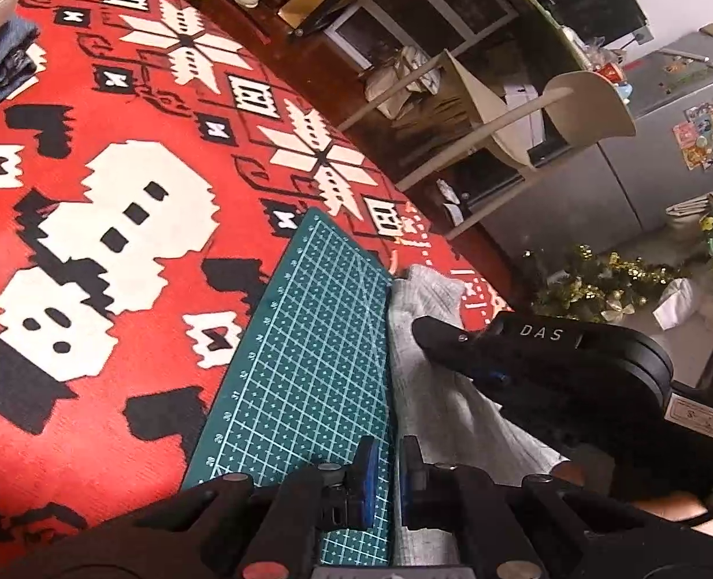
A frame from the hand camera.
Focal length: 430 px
How far does the camera sit from pixel (x=580, y=449) (cm)? Use a full sentence.

The depth of pixel (x=580, y=449) is 17.7 cm.

Compute the norm of the vector from pixel (x=580, y=449) to pixel (x=33, y=418). (in cm) Use a full sentence.

The segment joining pixel (x=580, y=449) and pixel (x=33, y=418) has a length of 23.0 cm.

For this image, determine the depth of pixel (x=582, y=362). (in cm) Use a full sentence.

The camera is separated from pixel (x=582, y=362) by 14.3 cm.

